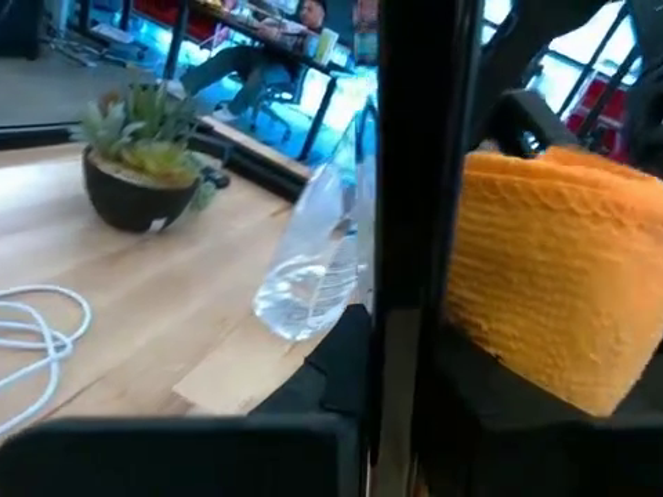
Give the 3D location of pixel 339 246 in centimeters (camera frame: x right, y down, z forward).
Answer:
(0.7, -0.1, 36.4)

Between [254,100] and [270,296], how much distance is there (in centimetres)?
301.2

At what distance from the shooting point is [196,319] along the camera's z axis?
1.225ft

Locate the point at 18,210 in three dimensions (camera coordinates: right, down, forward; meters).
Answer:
(-0.277, -0.034, 0.407)

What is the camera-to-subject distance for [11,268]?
0.344m

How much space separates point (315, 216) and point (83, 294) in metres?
0.188

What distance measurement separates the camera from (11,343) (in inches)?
11.25

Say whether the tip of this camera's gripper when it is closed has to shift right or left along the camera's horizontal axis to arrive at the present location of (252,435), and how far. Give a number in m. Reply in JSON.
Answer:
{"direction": "left", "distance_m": 0.021}

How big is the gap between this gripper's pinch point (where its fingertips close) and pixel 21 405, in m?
0.249

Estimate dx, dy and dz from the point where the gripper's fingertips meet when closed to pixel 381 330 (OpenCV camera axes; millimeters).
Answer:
(-7, -7, -37)

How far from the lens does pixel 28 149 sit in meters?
0.504

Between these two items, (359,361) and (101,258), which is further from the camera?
(101,258)

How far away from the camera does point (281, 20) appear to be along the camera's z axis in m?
2.950

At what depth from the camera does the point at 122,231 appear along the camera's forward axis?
44.1 centimetres

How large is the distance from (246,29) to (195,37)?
1.258 feet

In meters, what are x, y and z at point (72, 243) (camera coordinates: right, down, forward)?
(-0.225, -0.004, 0.396)

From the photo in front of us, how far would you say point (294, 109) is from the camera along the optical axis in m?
3.152

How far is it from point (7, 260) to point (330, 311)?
0.256 m

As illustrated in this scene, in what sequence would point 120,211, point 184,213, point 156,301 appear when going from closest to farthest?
point 156,301
point 120,211
point 184,213

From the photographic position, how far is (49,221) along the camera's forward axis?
0.410 metres

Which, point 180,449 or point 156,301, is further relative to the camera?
point 156,301

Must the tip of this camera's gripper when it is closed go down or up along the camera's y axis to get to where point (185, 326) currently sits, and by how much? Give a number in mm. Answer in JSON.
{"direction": "down", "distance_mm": 42}

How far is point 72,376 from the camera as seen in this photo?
284 millimetres

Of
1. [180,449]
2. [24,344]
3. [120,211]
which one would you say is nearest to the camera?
[180,449]

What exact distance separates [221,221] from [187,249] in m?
0.086

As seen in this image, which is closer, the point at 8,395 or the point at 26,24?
the point at 8,395

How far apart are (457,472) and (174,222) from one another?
46.8 cm
